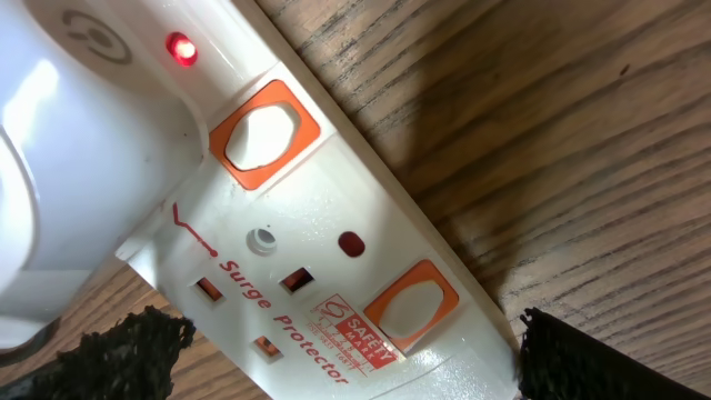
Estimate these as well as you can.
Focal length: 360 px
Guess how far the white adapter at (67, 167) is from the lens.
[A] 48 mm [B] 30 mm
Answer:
[A] 48 mm
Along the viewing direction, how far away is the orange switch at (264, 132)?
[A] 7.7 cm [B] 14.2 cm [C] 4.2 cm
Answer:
[A] 7.7 cm
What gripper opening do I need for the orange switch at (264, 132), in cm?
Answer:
1.5 cm
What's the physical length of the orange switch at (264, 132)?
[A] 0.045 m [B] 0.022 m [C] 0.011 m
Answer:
[B] 0.022 m
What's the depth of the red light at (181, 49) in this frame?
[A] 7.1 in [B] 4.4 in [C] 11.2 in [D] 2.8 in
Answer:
[D] 2.8 in
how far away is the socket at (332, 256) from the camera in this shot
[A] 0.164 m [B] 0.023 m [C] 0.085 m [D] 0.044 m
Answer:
[C] 0.085 m
